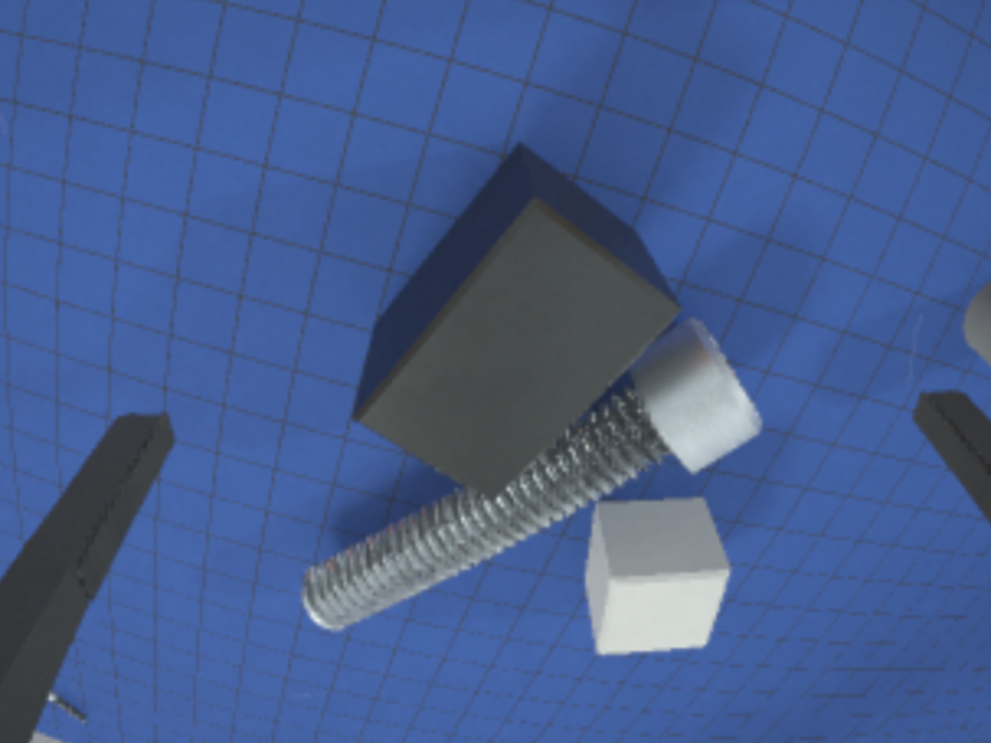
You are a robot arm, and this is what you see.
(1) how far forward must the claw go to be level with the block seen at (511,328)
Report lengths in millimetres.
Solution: Still 32 mm.
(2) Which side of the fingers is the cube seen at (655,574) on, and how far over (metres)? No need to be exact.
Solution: Looks like 0.03 m right.
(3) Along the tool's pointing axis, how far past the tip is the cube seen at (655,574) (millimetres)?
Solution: Roughly 43 mm ahead of the tips.
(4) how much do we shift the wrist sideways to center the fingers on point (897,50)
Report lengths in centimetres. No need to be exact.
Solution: Close to 9 cm right.
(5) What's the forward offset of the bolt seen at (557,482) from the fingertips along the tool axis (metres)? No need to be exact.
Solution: Approximately 0.05 m.
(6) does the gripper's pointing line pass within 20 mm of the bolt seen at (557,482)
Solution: no
